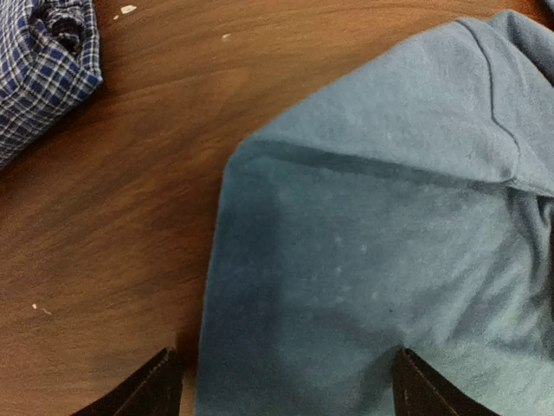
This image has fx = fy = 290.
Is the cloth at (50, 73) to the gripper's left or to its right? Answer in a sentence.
The cloth at (50, 73) is positioned to the gripper's left.
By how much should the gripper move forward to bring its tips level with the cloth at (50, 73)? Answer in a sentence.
The fingertips would draw level with the cloth at (50, 73) after a forward move of 2.3 cm.
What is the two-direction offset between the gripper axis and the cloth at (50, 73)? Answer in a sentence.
Aligning the claw with the cloth at (50, 73) in the gripper's frame takes 8.5 cm to the left and 10.4 cm up.
